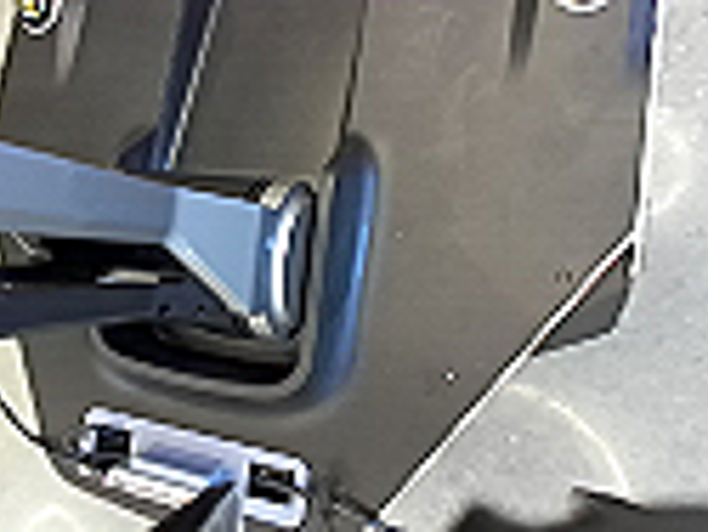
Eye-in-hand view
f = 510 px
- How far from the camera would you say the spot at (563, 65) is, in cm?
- 39.2 centimeters
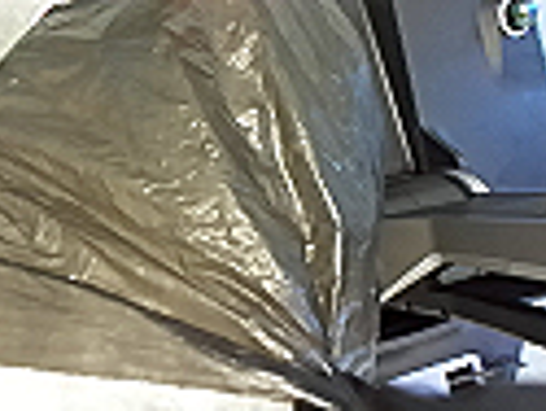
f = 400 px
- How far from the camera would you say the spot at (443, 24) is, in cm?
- 47.1 centimeters
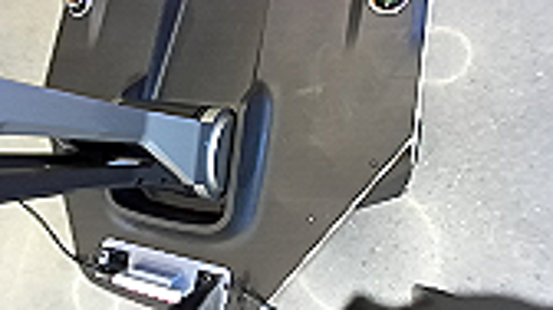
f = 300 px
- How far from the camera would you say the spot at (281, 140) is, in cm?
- 40.6 centimeters
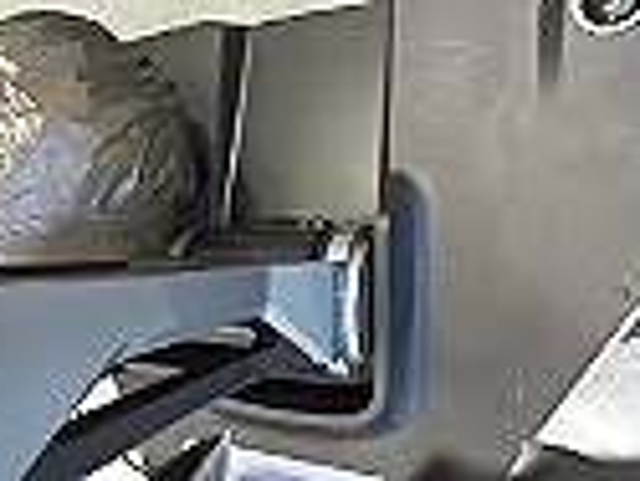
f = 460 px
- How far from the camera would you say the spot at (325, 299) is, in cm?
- 33.1 centimeters
